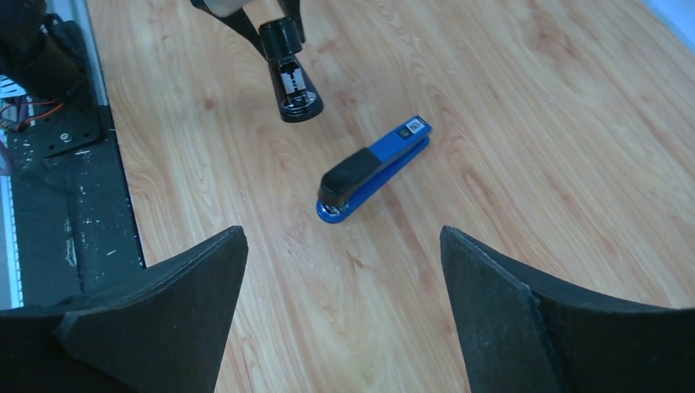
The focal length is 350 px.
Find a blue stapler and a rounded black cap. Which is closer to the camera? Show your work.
Blue stapler: at (358, 176), depth: about 33.0 cm
Rounded black cap: at (281, 41), depth: about 24.7 cm
Comparison: 24.7 < 33.0
Answer: rounded black cap
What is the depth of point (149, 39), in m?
0.47
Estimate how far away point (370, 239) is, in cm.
37.1
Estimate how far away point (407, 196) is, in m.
0.39
